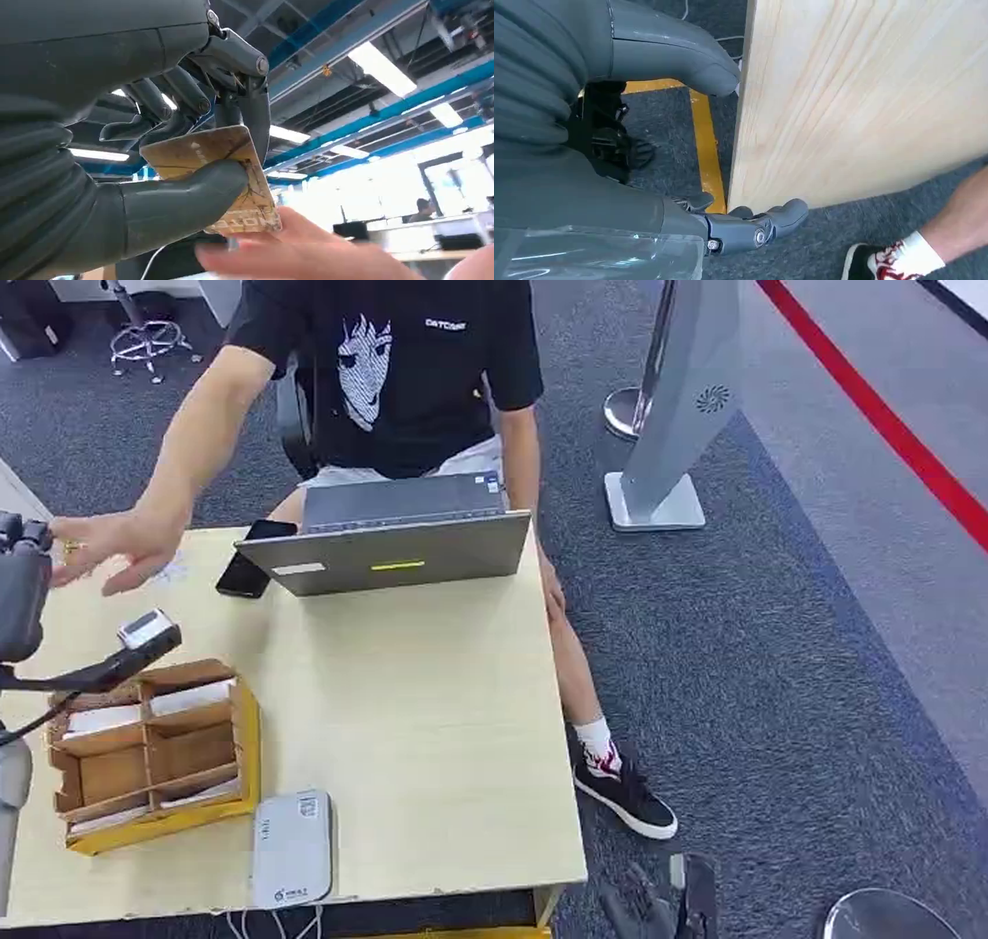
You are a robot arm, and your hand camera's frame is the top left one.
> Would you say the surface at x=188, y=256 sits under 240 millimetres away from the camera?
no
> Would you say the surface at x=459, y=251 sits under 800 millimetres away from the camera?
no
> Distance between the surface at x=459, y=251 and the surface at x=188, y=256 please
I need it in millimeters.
Around 1794 millimetres.
